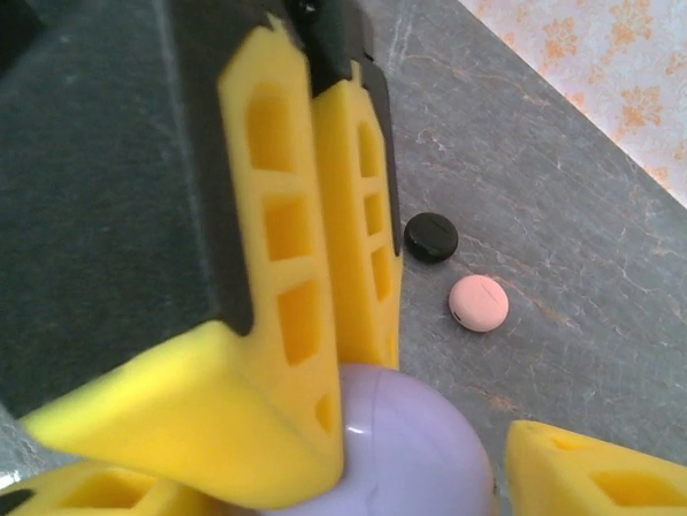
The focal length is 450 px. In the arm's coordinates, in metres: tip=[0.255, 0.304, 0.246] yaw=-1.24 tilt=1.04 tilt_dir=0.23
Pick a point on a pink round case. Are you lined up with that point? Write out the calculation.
Pink round case: at (478, 303)
Where the gripper would land if it went straight down: (374, 442)
Gap right in the picture ≈ 0.120 m
Gap up in the picture ≈ 0.160 m
Picture right, in the arm's axes = (cos(yaw), sin(yaw)) = (cos(-1.24), sin(-1.24)) = (0.325, -0.946)
Picture up, in the arm's axes = (-sin(yaw), cos(yaw)) = (0.946, 0.325)
Move = gap right × picture right + gap up × picture up = 0.120 × (0.325, -0.946) + 0.160 × (0.946, 0.325) = (0.190, -0.062) m
Goal = tip + move = (0.255, 0.304) + (0.190, -0.062) = (0.445, 0.242) m
Length of the move = √(0.190² + (-0.062)²) = 0.200 m
Lined up (within 0.02 m)? 0.200 ≥ 0.02, so no
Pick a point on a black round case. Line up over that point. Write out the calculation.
Black round case: at (430, 236)
Where the gripper would land if it went straight down: (374, 442)
Gap right in the picture ≈ 0.085 m
Gap up in the picture ≈ 0.222 m
Picture right, in the arm's axes = (cos(yaw), sin(yaw)) = (cos(-1.24), sin(-1.24)) = (0.325, -0.946)
Picture up, in the arm's axes = (-sin(yaw), cos(yaw)) = (0.946, 0.325)
Move = gap right × picture right + gap up × picture up = 0.085 × (0.325, -0.946) + 0.222 × (0.946, 0.325) = (0.238, -0.008) m
Goal = tip + move = (0.255, 0.304) + (0.238, -0.008) = (0.493, 0.296) m
Length of the move = √(0.238² + (-0.008)²) = 0.238 m
Lined up already (within 0.02 m)? 0.238 ≥ 0.02, so no
